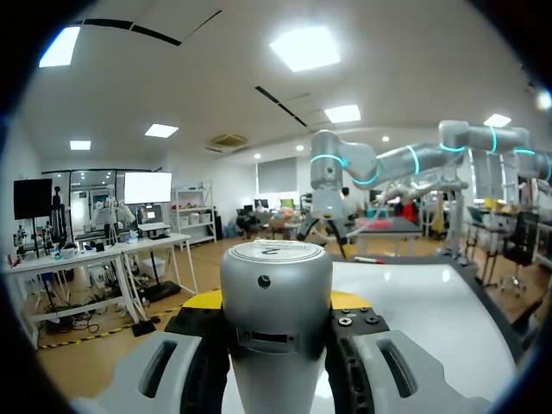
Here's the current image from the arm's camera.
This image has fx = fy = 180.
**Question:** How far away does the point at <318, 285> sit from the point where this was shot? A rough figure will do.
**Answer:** I'd estimate 7 cm.

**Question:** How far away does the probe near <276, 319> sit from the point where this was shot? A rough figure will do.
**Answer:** I'd estimate 6 cm.

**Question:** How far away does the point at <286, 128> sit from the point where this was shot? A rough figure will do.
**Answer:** I'd estimate 372 cm.

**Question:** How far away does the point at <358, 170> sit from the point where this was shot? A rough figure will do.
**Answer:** I'd estimate 52 cm.

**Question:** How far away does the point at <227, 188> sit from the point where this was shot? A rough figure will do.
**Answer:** I'd estimate 556 cm.

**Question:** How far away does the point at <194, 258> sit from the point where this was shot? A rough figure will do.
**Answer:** I'd estimate 332 cm.

